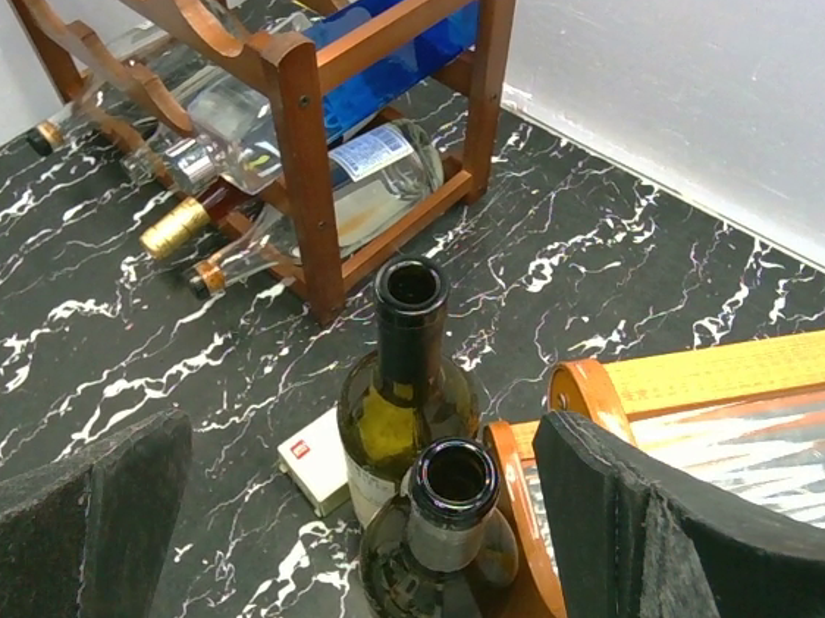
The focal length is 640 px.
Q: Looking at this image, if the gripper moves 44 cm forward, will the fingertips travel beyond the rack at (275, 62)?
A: yes
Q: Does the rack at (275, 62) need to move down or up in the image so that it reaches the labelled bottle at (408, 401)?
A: down
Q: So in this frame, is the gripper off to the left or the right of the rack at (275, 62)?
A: right
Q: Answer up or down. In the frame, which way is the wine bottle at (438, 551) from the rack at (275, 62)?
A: down
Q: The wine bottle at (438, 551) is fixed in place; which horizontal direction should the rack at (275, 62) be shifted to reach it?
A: right
